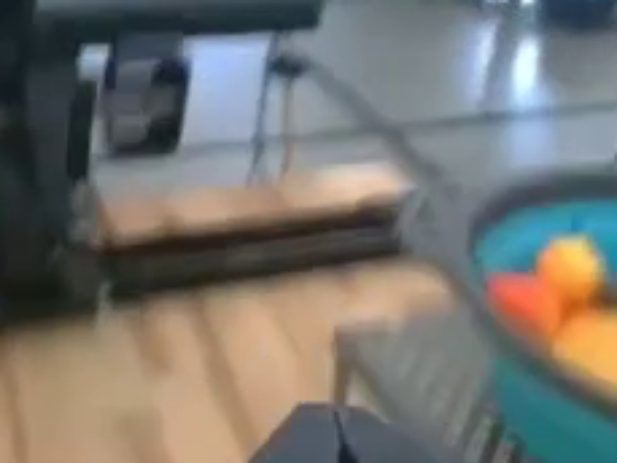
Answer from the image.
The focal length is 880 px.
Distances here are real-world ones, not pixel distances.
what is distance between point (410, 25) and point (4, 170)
159.9 in

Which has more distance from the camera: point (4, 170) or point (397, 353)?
point (397, 353)

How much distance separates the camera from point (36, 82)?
14.0 in

